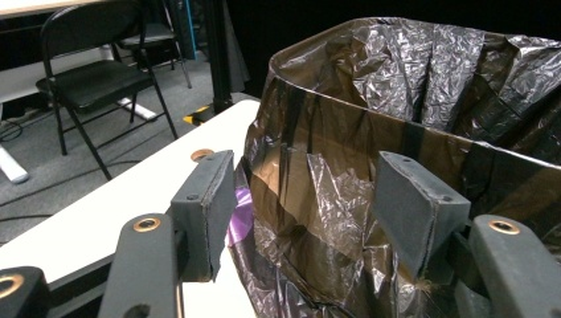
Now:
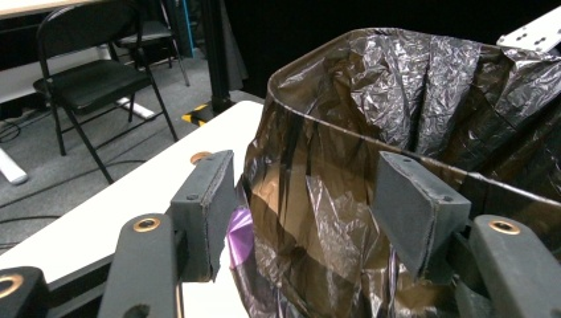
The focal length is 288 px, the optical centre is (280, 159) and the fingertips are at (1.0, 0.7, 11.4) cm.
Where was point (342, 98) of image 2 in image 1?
[344, 87]
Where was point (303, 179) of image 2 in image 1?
[304, 157]
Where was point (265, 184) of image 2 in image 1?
[265, 165]
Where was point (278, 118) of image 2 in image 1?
[279, 95]
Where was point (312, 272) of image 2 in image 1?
[313, 249]
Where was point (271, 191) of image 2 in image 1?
[272, 171]
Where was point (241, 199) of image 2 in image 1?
[241, 179]
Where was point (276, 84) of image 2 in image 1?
[277, 65]
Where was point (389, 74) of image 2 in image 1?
[392, 62]
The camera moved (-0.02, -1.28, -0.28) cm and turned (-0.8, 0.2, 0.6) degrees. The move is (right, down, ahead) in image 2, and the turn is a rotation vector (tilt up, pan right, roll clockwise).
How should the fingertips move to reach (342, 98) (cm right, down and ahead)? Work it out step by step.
Match in image 1: (344, 87)
Lens distortion: small
Corrected for the turn = (344, 87) rotated by (0.8, -0.2, -0.6) degrees = (342, 82)
Shift in y = 82 − 98 = -16 px
Pixels from centre = 82 − 159 = -77 px
Depth = (focal length × move down − pixels from centre × move ahead) / shift = (288 × (-1.28) − (-77) × (-0.28)) / (-16) = (-368.64 − 21.56) / (-16) = -390.2 / (-16) = 24.4 cm
Right of the camera = (x − centre x) × depth / focal length = (342 − 280) × 24.4 / 288 = 5.3 cm
Down from the camera = (y − centre y) × depth / focal length = (98 − 159) × 24.4 / 288 = -5.2 cm
Offset = (right, down, depth) − fingertips = (5.3, -5.2, 24.4) − (1.0, 0.7, 11.4) = (4.3, -5.9, 13.0) cm
Would the fingertips close on that exact spot? no
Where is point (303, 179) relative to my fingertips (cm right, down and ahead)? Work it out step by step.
Match in image 1: (304, 157)
Lens distortion: small
Corrected for the turn = (304, 157) rotated by (0.8, -0.2, -0.6) degrees = (303, 153)
Shift in y = 153 − 179 = -26 px
Pixels from centre = 153 − 159 = -6 px
Depth = (focal length × move down − pixels from centre × move ahead) / shift = (288 × (-1.28) − (-6) × (-0.28)) / (-26) = (-368.64 − 1.68) / (-26) = -370.32 / (-26) = 14.2 cm
Right of the camera = (x − centre x) × depth / focal length = (303 − 280) × 14.2 / 288 = 1.1 cm
Down from the camera = (y − centre y) × depth / focal length = (179 − 159) × 14.2 / 288 = 1.0 cm
Offset = (right, down, depth) − fingertips = (1.1, 1.0, 14.2) − (1.0, 0.7, 11.4) = (0.1, 0.3, 2.8) cm
Would the fingertips close on that exact spot? no
